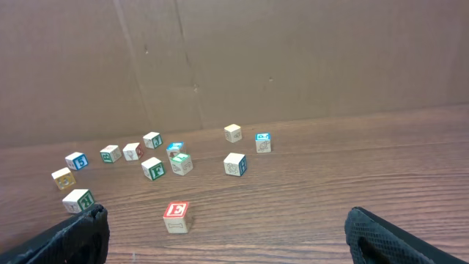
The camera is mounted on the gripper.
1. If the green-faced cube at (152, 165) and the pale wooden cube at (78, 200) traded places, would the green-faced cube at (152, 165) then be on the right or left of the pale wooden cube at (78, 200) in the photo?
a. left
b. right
a. left
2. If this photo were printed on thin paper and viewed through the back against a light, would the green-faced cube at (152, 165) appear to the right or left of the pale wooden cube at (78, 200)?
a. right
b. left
b. left
